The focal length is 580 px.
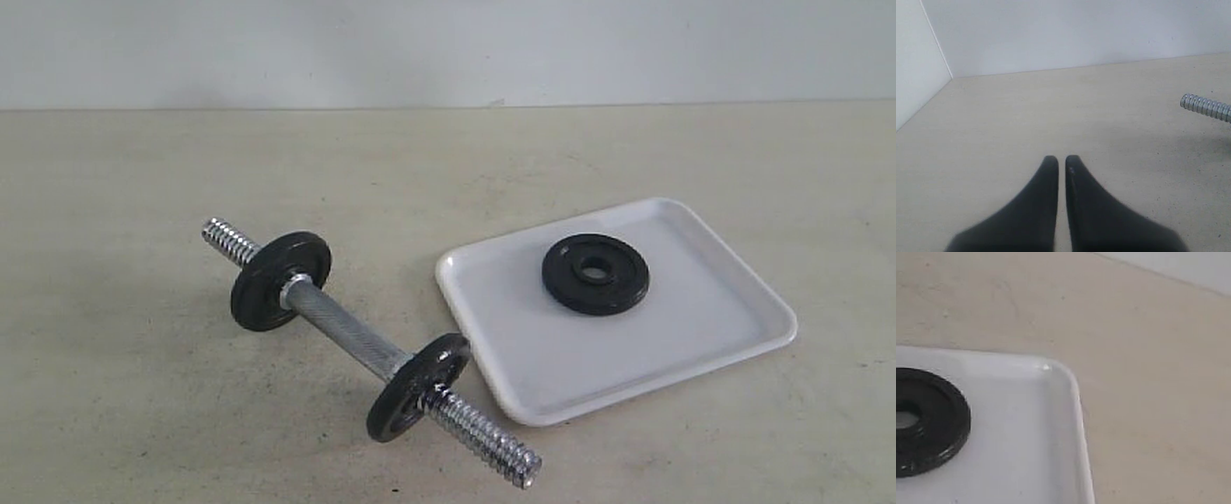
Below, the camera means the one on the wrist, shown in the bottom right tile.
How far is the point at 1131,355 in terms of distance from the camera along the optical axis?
1.714ft

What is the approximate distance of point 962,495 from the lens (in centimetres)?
39.3

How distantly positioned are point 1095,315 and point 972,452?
7.84 inches

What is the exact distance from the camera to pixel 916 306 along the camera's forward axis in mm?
518

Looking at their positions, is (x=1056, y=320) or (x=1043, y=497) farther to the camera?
(x=1056, y=320)

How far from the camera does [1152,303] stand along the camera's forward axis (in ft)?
1.919

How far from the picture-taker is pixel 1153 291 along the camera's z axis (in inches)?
23.62

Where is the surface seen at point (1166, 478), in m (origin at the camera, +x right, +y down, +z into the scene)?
(0.077, 0.076, 0.429)

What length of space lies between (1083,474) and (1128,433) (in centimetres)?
6.2

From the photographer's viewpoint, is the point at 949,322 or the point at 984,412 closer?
the point at 984,412

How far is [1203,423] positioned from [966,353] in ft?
0.656

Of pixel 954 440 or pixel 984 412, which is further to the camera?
pixel 984 412

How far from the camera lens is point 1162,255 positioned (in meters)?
0.606

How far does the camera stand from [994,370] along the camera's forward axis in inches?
18.74

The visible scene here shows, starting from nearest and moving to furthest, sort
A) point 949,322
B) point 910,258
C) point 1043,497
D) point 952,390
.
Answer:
point 1043,497
point 952,390
point 949,322
point 910,258

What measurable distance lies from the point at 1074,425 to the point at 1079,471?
44 millimetres

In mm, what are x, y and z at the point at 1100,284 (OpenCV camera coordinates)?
(37, -94, 591)

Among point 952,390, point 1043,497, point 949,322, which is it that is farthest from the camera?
point 949,322

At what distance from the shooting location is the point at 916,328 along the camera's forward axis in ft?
1.638

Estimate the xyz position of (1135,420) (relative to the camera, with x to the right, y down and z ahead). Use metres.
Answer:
(0.058, 0.034, 0.467)

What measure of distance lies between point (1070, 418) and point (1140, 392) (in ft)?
0.238

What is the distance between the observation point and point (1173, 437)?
0.460 meters

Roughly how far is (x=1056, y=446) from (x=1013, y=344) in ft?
0.369
